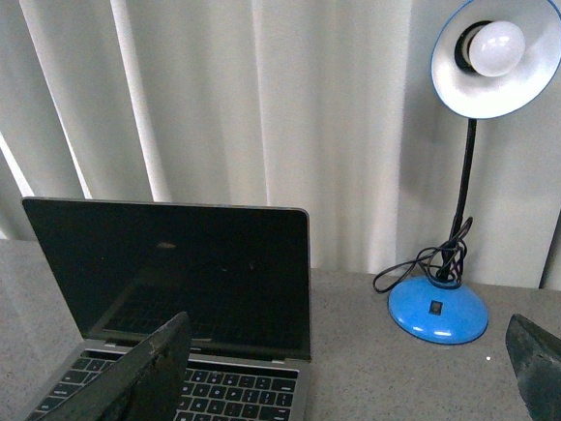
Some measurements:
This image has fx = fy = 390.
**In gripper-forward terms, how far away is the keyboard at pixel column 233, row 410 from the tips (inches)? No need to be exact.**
7 in

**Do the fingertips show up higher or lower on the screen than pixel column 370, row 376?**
higher

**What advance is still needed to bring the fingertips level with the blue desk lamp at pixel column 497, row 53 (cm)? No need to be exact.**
32 cm

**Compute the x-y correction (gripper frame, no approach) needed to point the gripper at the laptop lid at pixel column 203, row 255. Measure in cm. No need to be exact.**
left by 12 cm, down by 14 cm

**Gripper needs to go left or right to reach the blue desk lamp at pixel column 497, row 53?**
right

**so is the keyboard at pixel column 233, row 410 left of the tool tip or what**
yes

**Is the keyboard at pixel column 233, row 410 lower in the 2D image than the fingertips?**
yes

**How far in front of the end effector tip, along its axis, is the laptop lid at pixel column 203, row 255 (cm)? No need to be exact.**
25 cm

